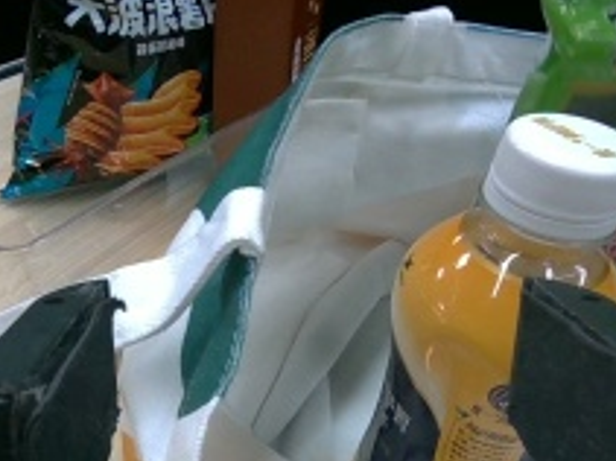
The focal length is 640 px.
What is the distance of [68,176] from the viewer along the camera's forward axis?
1.256 ft

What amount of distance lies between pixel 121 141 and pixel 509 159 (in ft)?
0.921

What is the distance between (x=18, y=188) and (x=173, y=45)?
0.131m

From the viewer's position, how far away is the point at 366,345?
0.312m

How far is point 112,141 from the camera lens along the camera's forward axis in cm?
37.3

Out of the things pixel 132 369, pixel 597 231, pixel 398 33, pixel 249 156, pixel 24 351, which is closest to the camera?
pixel 24 351

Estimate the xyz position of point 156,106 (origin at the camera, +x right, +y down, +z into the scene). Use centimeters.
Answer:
(-8.9, -7.2, 37.2)

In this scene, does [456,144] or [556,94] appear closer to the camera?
[556,94]

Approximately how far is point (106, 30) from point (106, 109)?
0.146 ft

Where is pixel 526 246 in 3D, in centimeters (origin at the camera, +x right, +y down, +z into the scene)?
(4.9, 0.4, 14.7)

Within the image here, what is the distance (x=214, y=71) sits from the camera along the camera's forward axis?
393 mm

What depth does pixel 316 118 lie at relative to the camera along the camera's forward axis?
0.945 ft

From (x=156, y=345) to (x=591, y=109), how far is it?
0.503ft

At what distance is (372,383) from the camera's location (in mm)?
295

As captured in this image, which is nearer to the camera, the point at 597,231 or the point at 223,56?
the point at 597,231

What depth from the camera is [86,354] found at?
0.273 ft

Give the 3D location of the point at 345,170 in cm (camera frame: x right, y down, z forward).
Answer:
(1.8, -2.9, 31.2)

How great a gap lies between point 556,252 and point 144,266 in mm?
109

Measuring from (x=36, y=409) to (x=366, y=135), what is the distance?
25.7 cm

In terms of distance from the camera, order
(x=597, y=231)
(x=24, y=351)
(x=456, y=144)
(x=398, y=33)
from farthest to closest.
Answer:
(x=456, y=144) → (x=398, y=33) → (x=597, y=231) → (x=24, y=351)

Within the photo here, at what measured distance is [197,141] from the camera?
0.406m

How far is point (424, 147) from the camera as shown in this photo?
322 millimetres

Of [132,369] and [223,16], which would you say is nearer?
[132,369]
